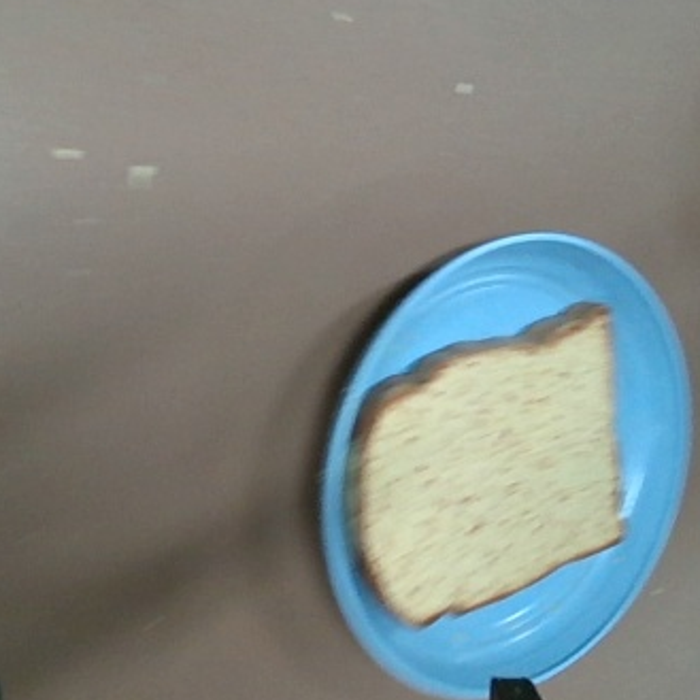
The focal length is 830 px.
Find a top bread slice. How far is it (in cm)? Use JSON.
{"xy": [486, 469], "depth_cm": 35.2}
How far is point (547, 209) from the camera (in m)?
0.373
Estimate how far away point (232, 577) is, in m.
0.319
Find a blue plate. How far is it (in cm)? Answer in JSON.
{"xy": [513, 279], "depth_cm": 36.2}
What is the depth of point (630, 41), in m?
0.380
